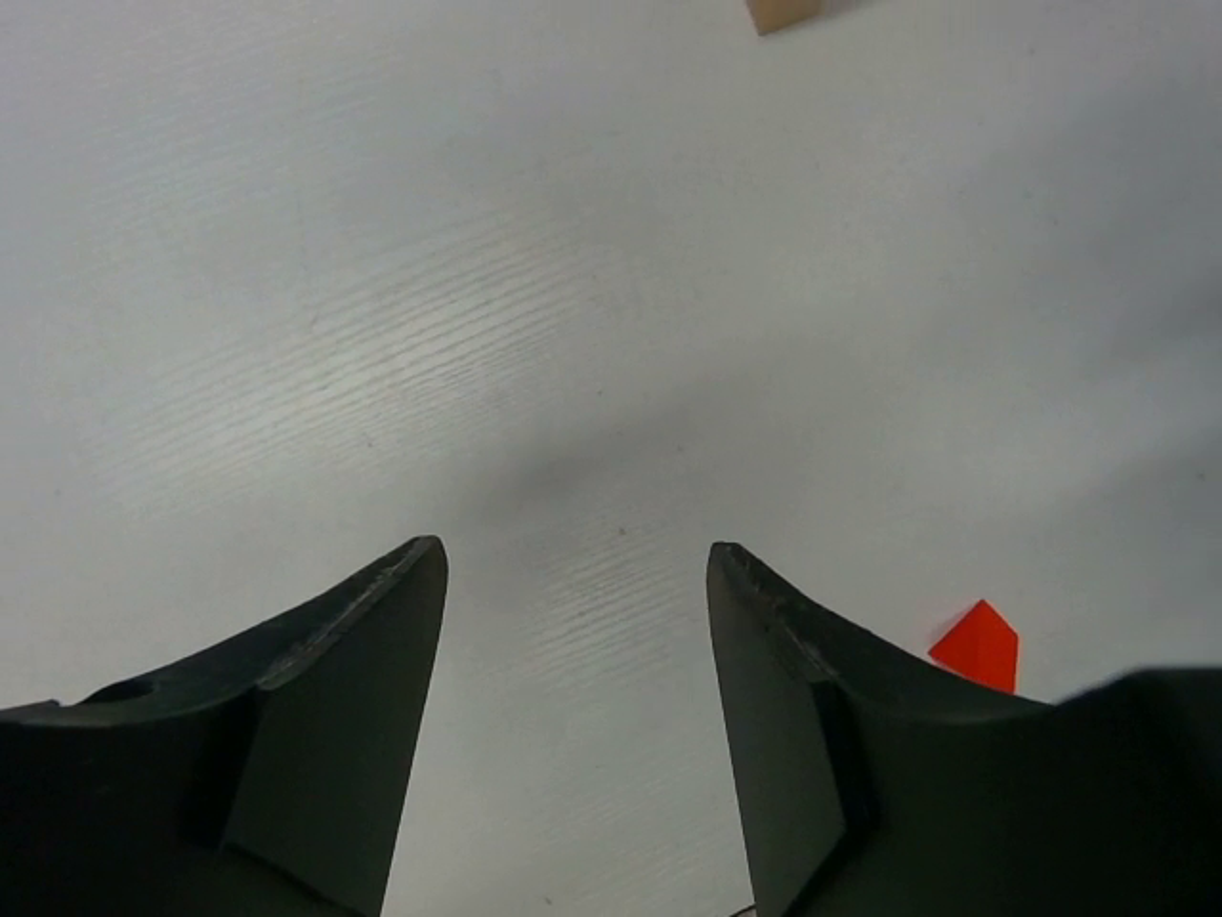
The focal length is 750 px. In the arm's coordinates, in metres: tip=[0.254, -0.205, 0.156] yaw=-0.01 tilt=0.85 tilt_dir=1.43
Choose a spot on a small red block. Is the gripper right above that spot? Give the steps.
Small red block: pixel (978, 648)
Going straight down, the gripper lands at: (534, 496)
Gap right in the image ≈ 0.185 m
Gap up in the image ≈ -0.065 m
Image right, in the arm's axes = (cos(yaw), sin(yaw)) = (cos(-0.01), sin(-0.01)) = (1.000, -0.010)
Image up, in the arm's axes = (-sin(yaw), cos(yaw)) = (0.010, 1.000)
Move = gap right × image right + gap up × image up = 0.185 × (1.000, -0.010) + (-0.065) × (0.010, 1.000) = (0.184, -0.067) m
Goal = tip + move = (0.254, -0.205) + (0.184, -0.067) = (0.438, -0.272) m
Length of the move = √(0.184² + (-0.067)²) = 0.196 m
Lined up (within 0.02 m)? 0.196 ≥ 0.02, so no
